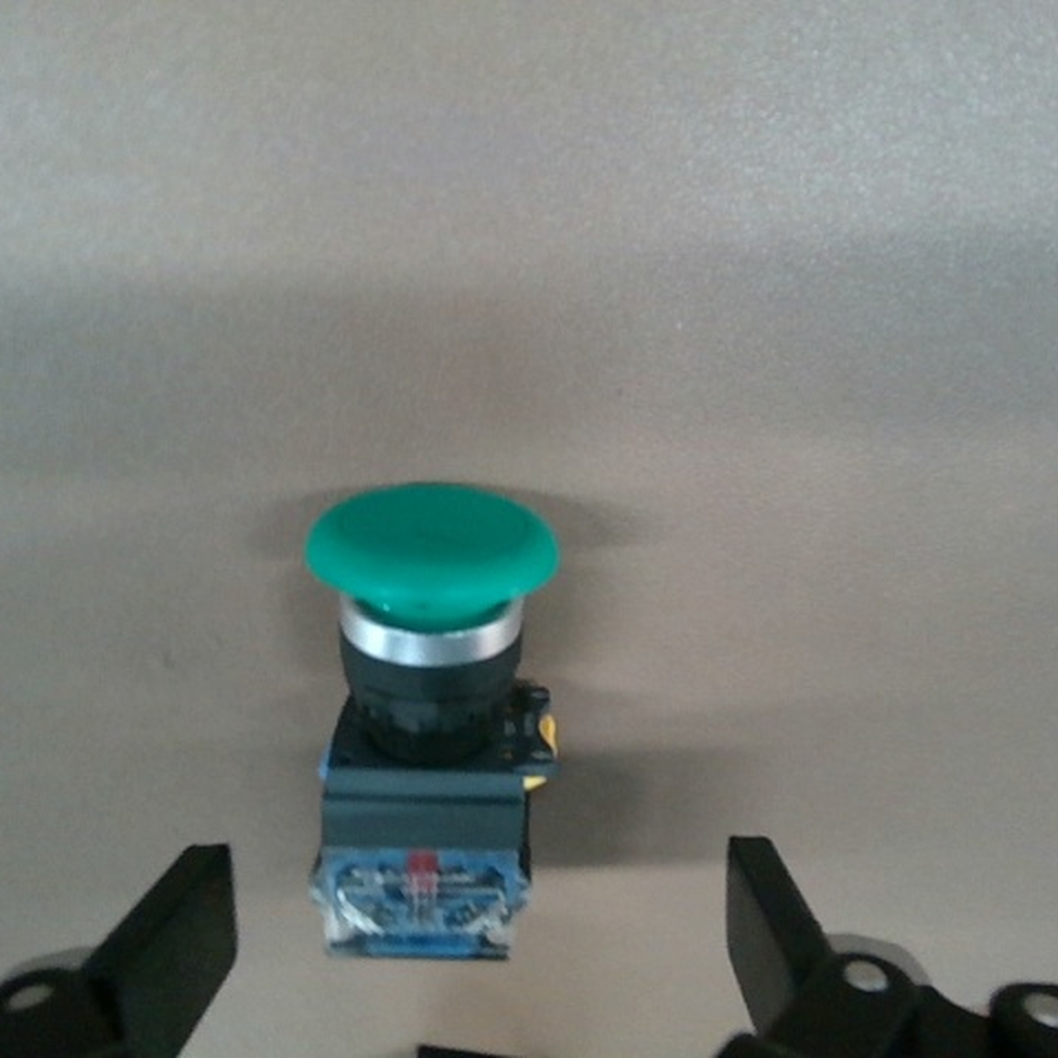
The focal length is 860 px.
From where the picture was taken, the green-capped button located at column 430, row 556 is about 13.0 cm away.
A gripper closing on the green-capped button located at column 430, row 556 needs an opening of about 3.9 cm.
